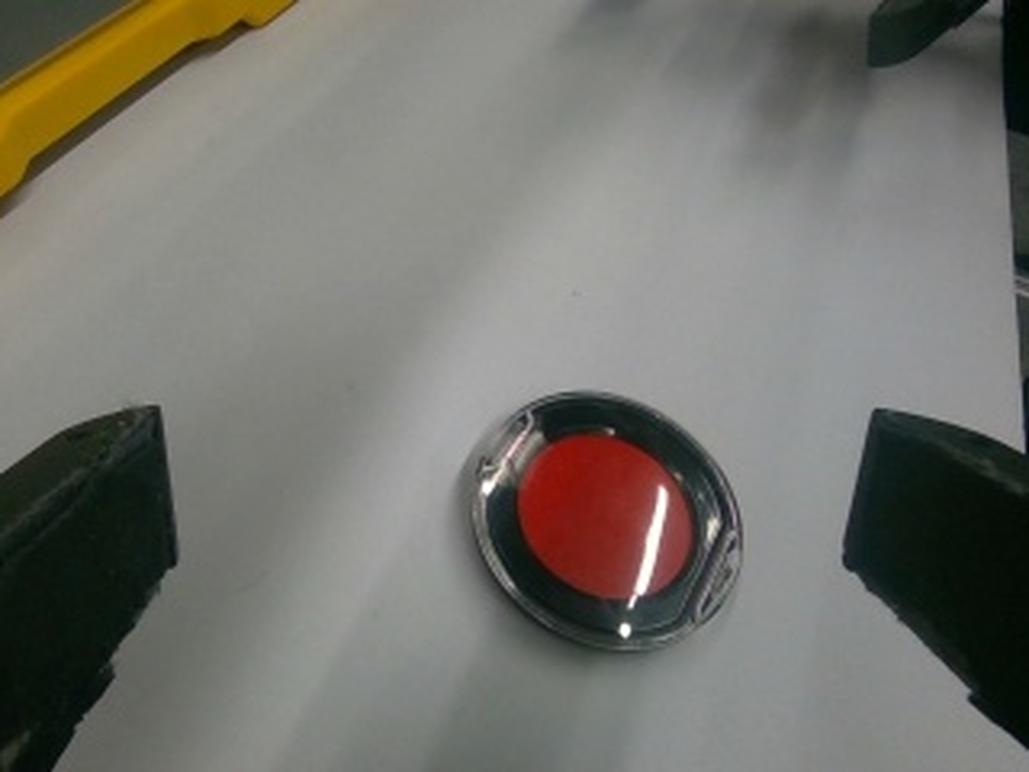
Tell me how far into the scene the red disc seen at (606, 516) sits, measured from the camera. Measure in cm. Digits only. 16.2
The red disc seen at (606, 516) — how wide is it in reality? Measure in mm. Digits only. 40
